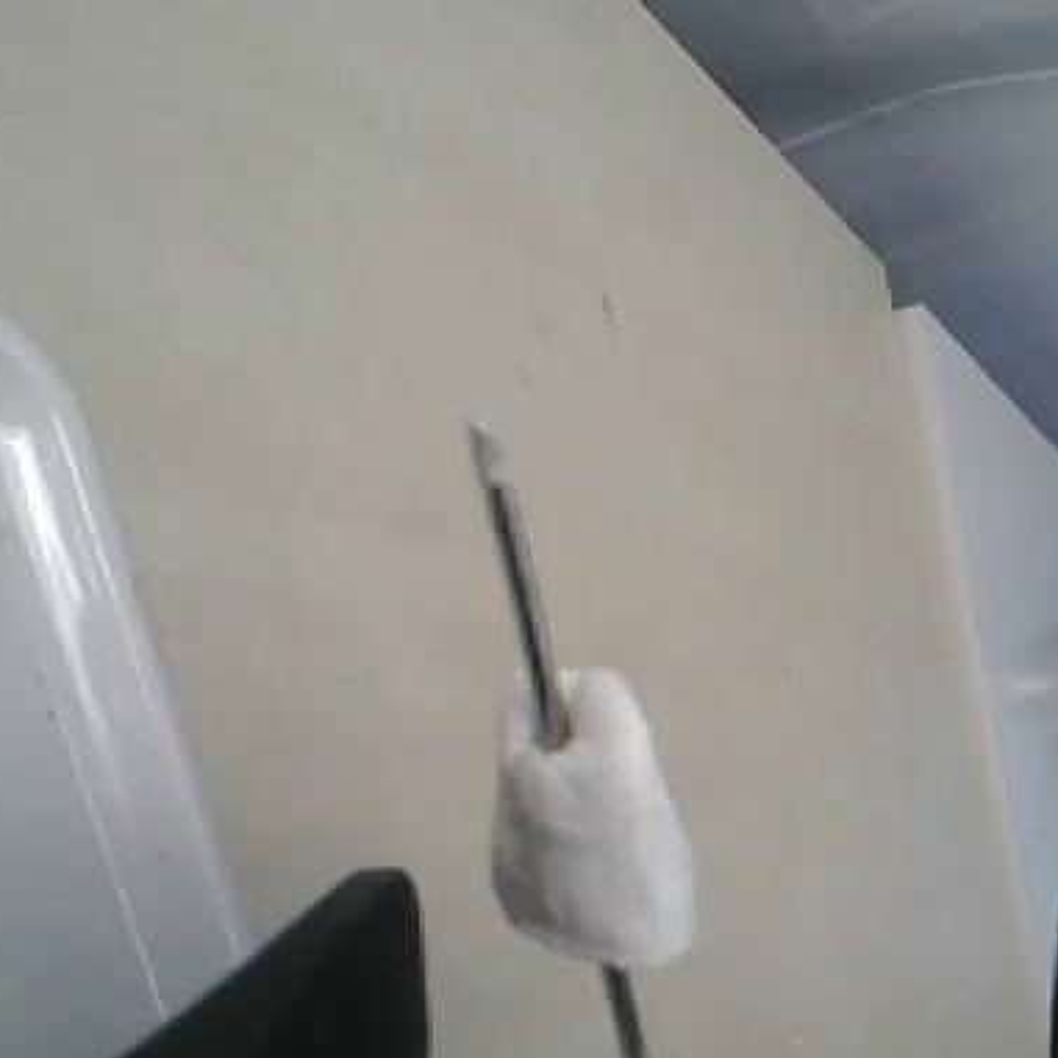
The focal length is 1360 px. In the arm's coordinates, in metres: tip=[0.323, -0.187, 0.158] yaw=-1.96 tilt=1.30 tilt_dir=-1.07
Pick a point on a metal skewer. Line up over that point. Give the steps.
Metal skewer: pixel (487, 451)
Going straight down, the gripper lands: left of the picture
Offset right in the picture ≈ 0.176 m
Offset up in the picture ≈ 0.211 m
Picture right, in the arm's axes = (cos(yaw), sin(yaw)) = (cos(-1.96), sin(-1.96)) = (-0.379, -0.925)
Picture up, in the arm's axes = (-sin(yaw), cos(yaw)) = (0.925, -0.379)
Move = offset right · picture right + offset up · picture up = 0.176 · (-0.379, -0.925) + 0.211 · (0.925, -0.379) = (0.128, -0.243) m
New position = tip + move = (0.323, -0.187) + (0.128, -0.243) = (0.451, -0.430) m
Distance to move = √(0.128² + (-0.243)²) = 0.275 m
Lined up already (within 0.02 m)? 0.275 ≥ 0.02, so no
